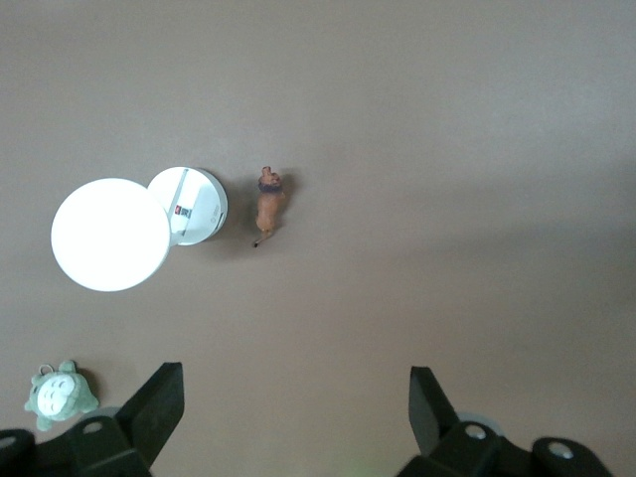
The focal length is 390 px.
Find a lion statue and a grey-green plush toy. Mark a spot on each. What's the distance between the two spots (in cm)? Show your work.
Lion statue: at (269, 204), depth: about 54.4 cm
Grey-green plush toy: at (60, 395), depth: about 61.7 cm
Gap in the image plane: about 46.1 cm
Depth gap = 61.7 - 54.4 = 7.3 cm
Straight-line distance = sqrt(gap in the image plane^2 + depth gap^2) = sqrt(46.1^2 + 7.3^2) = 46.7 cm
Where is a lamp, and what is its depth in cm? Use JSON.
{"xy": [187, 206], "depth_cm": 58.6}
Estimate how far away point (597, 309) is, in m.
0.608
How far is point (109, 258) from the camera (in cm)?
39.3
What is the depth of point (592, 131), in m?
0.561
